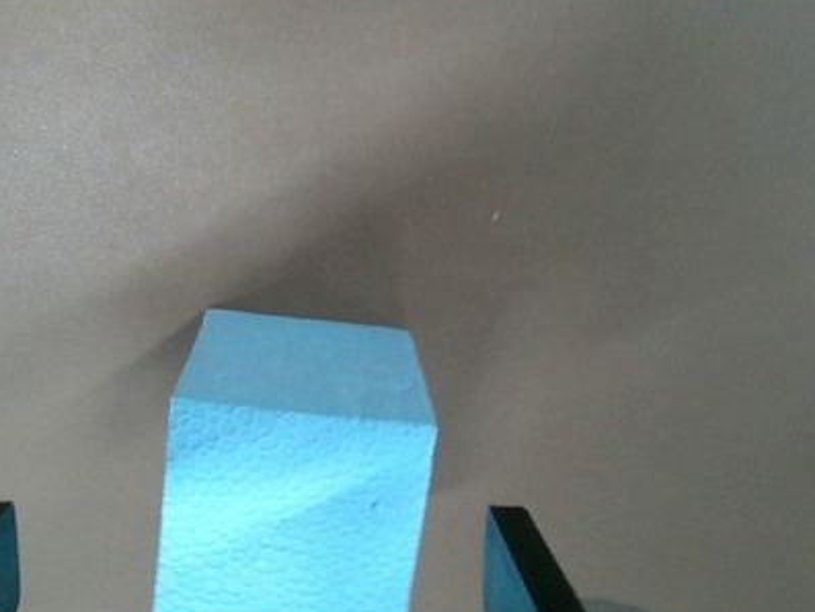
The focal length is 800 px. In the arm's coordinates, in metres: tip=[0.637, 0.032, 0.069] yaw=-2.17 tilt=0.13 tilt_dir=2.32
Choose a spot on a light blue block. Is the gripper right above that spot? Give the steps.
Light blue block: pixel (298, 506)
Where the gripper would land: (256, 510)
Offset right in the image ≈ 0.010 m
Offset up in the image ≈ 0.001 m
Image right, in the arm's axes = (cos(yaw), sin(yaw)) = (cos(-2.17), sin(-2.17)) = (-0.564, -0.826)
Image up, in the arm's axes = (-sin(yaw), cos(yaw)) = (0.826, -0.564)
Move = offset right × image right + offset up × image up = 0.010 × (-0.564, -0.826) + 0.001 × (0.826, -0.564) = (-0.005, -0.009) m
Goal = tip + move = (0.637, 0.032) + (-0.005, -0.009) = (0.632, 0.023) m
Distance to move = √((-0.005)² + (-0.009)²) = 0.010 m
Lined up (within 0.02 m)? 0.010 < 0.02, so yes
